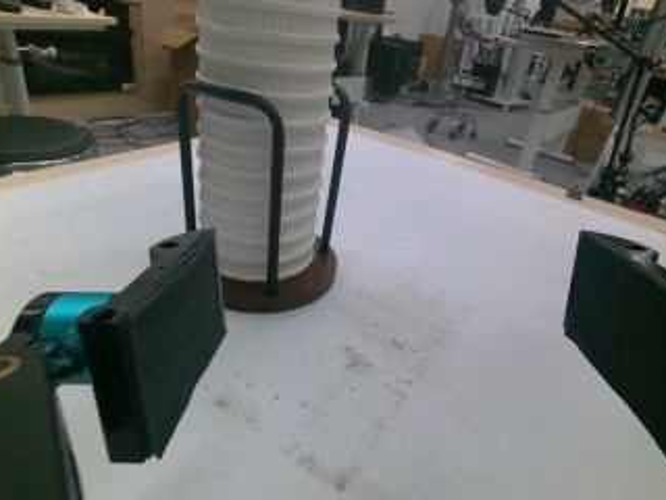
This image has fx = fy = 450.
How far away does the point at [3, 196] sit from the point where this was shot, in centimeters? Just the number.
37.0
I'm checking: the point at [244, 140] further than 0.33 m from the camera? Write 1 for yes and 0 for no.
0
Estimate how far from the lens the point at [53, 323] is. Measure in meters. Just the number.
0.069
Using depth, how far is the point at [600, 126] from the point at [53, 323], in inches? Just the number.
140.2
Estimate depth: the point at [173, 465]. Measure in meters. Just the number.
0.189
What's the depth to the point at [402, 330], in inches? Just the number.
11.2
